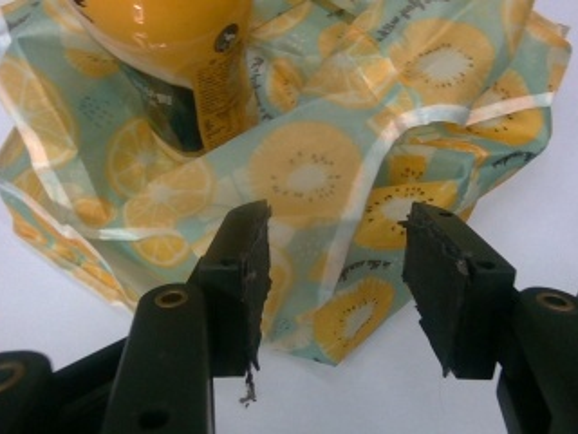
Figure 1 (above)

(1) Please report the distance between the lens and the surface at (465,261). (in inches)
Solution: 3.0 inches
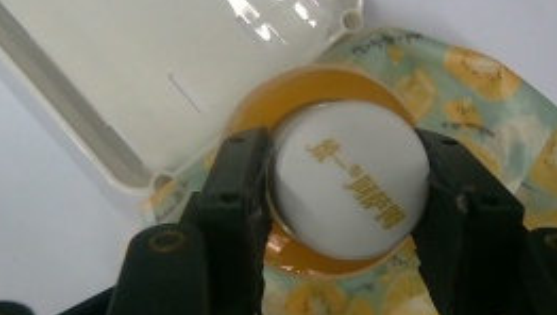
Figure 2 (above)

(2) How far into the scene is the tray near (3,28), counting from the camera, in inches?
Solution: 12.3 inches
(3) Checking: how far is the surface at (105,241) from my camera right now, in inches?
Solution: 12.6 inches
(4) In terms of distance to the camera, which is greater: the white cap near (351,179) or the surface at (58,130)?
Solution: The surface at (58,130)
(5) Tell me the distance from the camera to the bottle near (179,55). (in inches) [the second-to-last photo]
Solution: 4.9 inches
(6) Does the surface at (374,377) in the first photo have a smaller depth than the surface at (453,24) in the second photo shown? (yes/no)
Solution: Yes
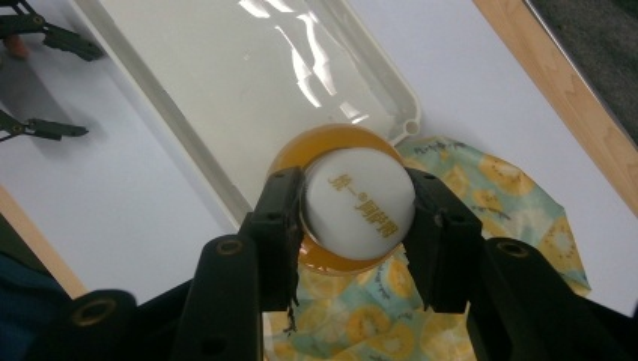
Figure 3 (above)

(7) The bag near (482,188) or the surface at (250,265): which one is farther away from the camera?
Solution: The bag near (482,188)
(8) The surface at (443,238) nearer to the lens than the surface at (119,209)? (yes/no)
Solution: Yes
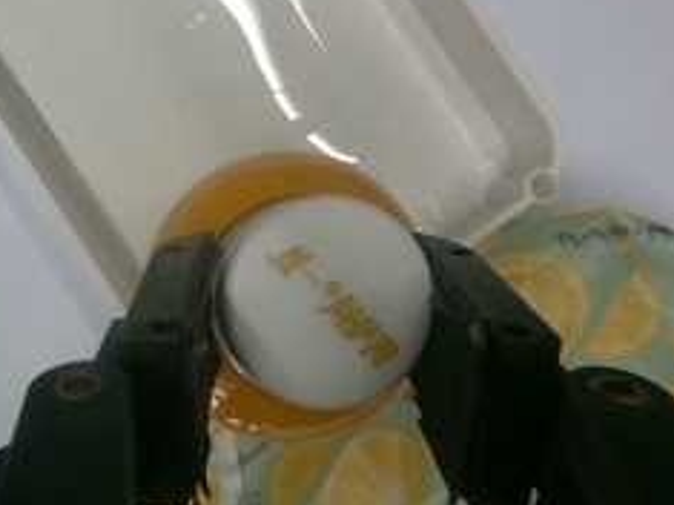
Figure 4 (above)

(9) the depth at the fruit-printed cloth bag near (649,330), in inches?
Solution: 11.1 inches
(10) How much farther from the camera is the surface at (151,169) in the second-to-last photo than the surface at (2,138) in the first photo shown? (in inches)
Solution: 3.1 inches
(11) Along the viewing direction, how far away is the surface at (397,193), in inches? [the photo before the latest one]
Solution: 3.7 inches
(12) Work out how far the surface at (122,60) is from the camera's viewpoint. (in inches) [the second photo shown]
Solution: 12.7 inches
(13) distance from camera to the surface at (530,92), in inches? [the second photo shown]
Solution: 10.1 inches
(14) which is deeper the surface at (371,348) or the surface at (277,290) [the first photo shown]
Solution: The surface at (371,348)
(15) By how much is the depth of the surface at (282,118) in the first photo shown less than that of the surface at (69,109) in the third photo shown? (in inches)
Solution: 5.7 inches
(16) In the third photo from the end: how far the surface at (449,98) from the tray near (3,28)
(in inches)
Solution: 11.8 inches
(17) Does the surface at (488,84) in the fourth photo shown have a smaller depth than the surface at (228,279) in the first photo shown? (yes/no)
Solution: No
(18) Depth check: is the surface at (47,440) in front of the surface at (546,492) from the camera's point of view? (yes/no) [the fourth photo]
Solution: Yes
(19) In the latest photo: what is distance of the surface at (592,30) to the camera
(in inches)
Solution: 13.6 inches
